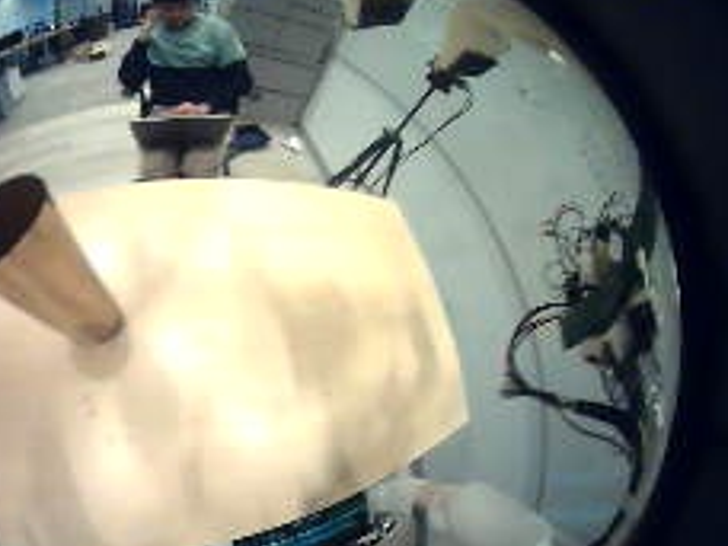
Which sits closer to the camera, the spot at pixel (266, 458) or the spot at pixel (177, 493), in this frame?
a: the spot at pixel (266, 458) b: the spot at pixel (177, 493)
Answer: b
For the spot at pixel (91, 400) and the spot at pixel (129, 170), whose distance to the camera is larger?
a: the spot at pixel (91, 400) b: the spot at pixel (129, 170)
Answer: b
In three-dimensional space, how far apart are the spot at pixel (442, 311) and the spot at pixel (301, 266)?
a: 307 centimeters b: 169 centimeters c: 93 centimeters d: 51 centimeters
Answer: d
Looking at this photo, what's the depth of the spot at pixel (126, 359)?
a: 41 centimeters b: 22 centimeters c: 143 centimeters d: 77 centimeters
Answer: b
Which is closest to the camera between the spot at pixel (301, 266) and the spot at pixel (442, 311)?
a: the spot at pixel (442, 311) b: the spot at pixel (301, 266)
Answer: b
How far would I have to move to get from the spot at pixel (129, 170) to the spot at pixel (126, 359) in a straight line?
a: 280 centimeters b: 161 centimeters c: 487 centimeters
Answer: b
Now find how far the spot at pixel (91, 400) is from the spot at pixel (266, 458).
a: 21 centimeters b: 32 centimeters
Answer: b
